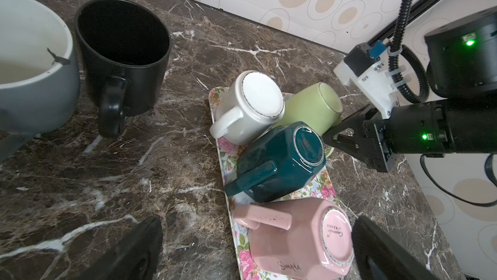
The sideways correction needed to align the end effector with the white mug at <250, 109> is 0.2 in left.
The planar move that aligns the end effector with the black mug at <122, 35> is 6.1 in left and 2.6 in up.
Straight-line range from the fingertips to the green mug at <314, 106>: 9.3 in.
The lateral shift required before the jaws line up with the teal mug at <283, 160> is 1.2 in right.
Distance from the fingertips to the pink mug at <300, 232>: 4.7 in.
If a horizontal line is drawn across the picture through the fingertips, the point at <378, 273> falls below it.
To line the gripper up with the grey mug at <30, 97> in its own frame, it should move 6.3 in left and 1.5 in up.
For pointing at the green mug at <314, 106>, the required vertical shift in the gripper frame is down.
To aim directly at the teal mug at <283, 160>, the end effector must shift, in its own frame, down.
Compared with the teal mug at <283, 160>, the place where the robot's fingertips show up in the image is lower.
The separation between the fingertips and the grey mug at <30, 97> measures 7.0 in.
